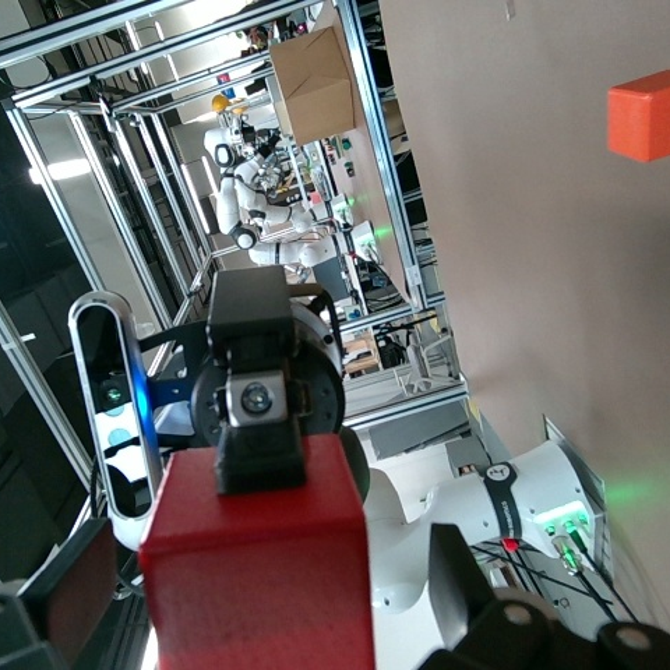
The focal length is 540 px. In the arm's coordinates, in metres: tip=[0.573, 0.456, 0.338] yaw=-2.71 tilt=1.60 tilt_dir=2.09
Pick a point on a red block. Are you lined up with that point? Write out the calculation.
Red block: at (257, 578)
Going straight down, the gripper lands: right of the image
Gap right in the image ≈ -0.011 m
Gap up in the image ≈ 0.036 m
Image right, in the arm's axes = (cos(yaw), sin(yaw)) = (cos(-2.71), sin(-2.71)) = (-0.908, -0.418)
Image up, in the arm's axes = (-sin(yaw), cos(yaw)) = (0.418, -0.908)
Move = gap right × image right + gap up × image up = -0.011 × (-0.908, -0.418) + 0.036 × (0.418, -0.908) = (0.025, -0.028) m
Goal = tip + move = (0.573, 0.456) + (0.025, -0.028) = (0.598, 0.428) m
Length of the move = √(0.025² + (-0.028)²) = 0.038 m
Lined up (within 0.02 m)? 0.038 ≥ 0.02, so no
